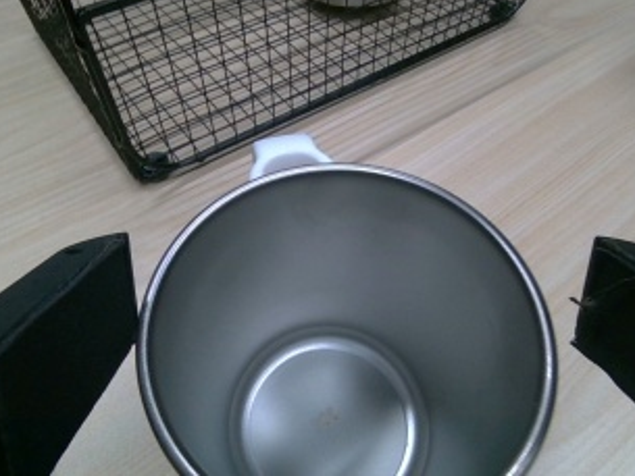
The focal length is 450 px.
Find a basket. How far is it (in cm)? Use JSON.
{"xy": [134, 154], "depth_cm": 22.9}
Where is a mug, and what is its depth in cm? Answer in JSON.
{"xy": [344, 321], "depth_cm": 12.6}
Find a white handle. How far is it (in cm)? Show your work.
Position in the image: (288, 152)
Opposite edges: (252, 160), (317, 145)
Apparent size = √((317 − 252)² + (160 − 145)²) = 67 px
True size ≈ 2.1 cm
Distance = focal length × true size ÷ apparent size = 450 × 2.1 ÷ 67 = 14.1 cm
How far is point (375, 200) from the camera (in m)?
0.105
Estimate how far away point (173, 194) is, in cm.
24.7
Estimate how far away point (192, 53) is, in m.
0.327
